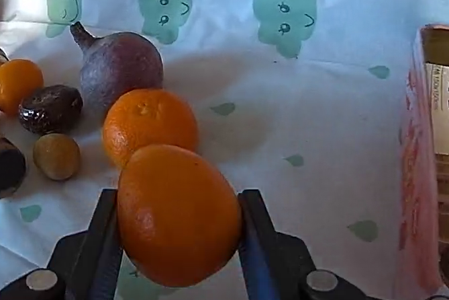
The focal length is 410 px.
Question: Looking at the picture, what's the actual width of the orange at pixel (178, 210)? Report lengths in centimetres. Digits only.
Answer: 3.2

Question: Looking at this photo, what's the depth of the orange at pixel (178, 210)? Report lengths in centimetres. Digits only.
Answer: 9.7

